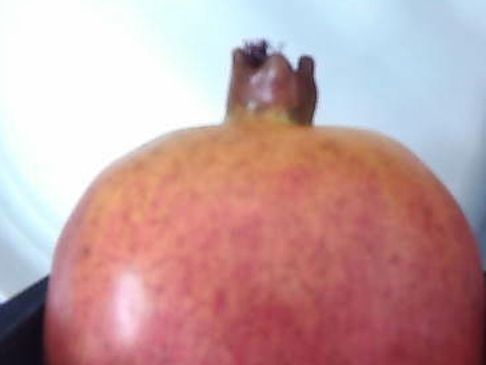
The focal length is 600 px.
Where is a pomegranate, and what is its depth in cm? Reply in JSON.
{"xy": [267, 298], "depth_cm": 7.4}
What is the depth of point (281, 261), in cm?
7.5
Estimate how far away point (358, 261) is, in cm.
7.7
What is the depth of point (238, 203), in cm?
7.9
